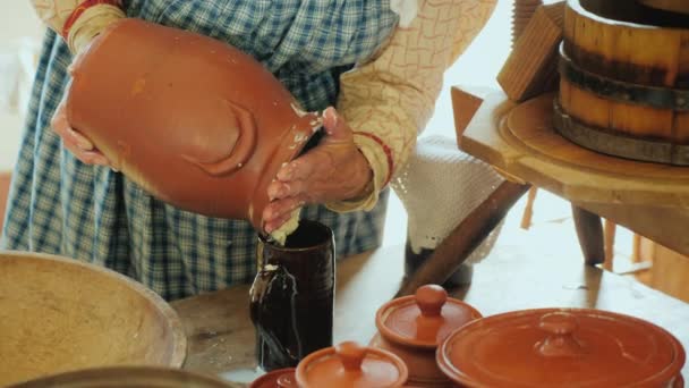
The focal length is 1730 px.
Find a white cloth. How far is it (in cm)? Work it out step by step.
Position in the image: (443, 193)
Opposite edges: (437, 135), (466, 262)
Span in the image = sqrt((466 - 437)**2 + (262 - 135)**2) = 130 px
Physical span ~ 18.9 cm
Depth = focal length * physical span / span in the image = 1730 * 18.9 / 130 = 251.5 cm
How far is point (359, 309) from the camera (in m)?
2.474
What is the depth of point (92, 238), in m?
2.652
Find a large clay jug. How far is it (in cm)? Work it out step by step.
Position in the image: (187, 117)
Opposite edges: (76, 60), (280, 165)
Span in the image = sqrt((280 - 76)**2 + (165 - 60)**2) = 229 px
Physical span ~ 27.4 cm
Depth = focal length * physical span / span in the image = 1730 * 27.4 / 229 = 207.0 cm
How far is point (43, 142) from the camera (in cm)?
266.3
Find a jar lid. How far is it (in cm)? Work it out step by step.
Position in the image: (423, 317)
Opposite edges: (376, 325), (476, 310)
Span in the image = sqrt((476 - 376)**2 + (325 - 310)**2) = 101 px
Physical span ~ 12.3 cm
Depth = focal length * physical span / span in the image = 1730 * 12.3 / 101 = 210.7 cm
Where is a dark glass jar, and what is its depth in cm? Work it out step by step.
Position in the image: (294, 296)
Opposite edges: (279, 368), (308, 220)
Span in the image = sqrt((308 - 279)**2 + (368 - 220)**2) = 151 px
Physical span ~ 19.1 cm
Depth = focal length * physical span / span in the image = 1730 * 19.1 / 151 = 218.8 cm
